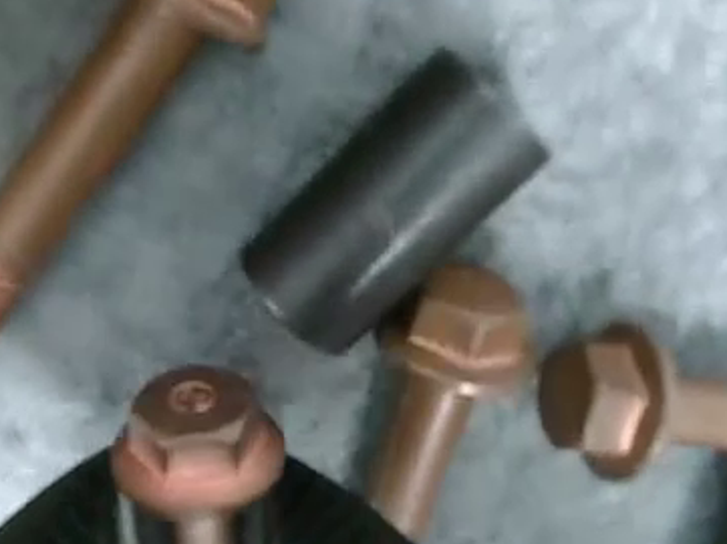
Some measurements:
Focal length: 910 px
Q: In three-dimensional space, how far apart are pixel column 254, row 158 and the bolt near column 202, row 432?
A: ~0.04 m
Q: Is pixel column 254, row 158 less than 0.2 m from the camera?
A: yes
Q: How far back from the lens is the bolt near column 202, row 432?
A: ~0.10 m
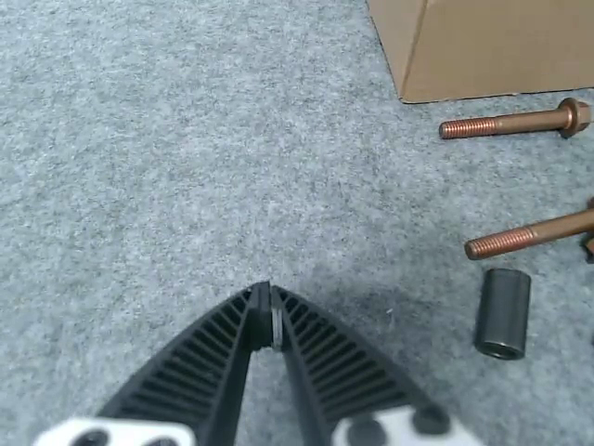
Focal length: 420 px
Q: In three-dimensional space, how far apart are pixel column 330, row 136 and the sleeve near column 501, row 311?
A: ~0.12 m
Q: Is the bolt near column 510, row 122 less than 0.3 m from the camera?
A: yes
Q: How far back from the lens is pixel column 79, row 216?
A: ~0.21 m
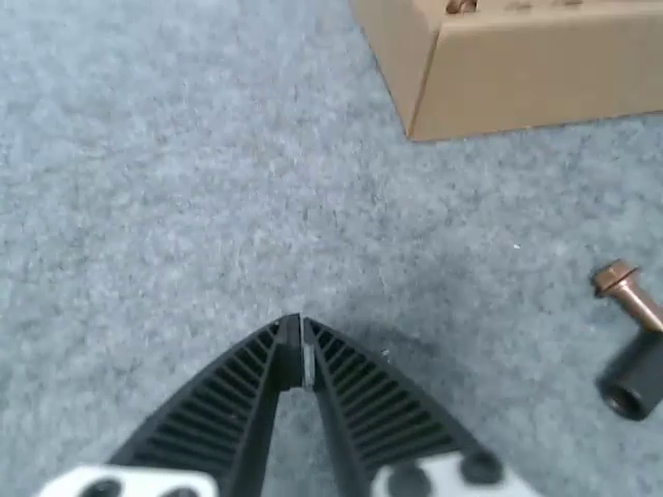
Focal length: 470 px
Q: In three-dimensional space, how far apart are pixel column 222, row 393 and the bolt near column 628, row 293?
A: ~0.18 m
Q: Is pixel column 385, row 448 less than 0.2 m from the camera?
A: yes
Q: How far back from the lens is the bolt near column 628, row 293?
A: ~0.19 m
